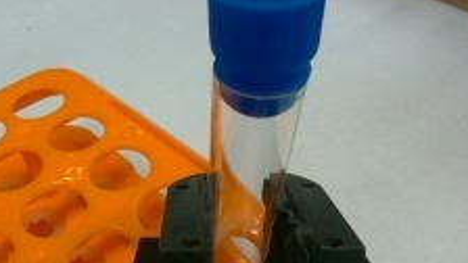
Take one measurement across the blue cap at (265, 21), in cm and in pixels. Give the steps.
Actual span ~ 1.3 cm
Endpoints: (209, 21), (320, 21)
Apparent span = 320 - 209 = 111 px
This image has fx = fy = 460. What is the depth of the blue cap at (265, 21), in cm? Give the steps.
Depth = focal length * actual span / apparent span = 460 * 1.3 / 111 = 5.4 cm
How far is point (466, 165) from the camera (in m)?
0.199
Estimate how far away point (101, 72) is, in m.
0.247
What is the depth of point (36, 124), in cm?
14.8
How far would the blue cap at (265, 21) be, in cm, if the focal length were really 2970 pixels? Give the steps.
Depth = focal length * actual span / apparent span = 2970 * 1.3 / 111 = 34.8 cm
